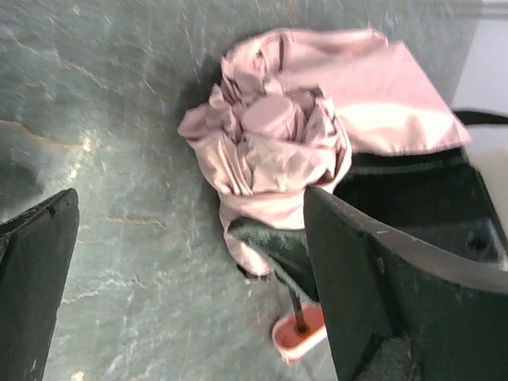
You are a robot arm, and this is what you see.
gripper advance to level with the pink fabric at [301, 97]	2 inches.
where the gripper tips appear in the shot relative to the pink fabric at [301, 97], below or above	Below.
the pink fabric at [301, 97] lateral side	Right.
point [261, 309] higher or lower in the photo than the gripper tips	Lower.
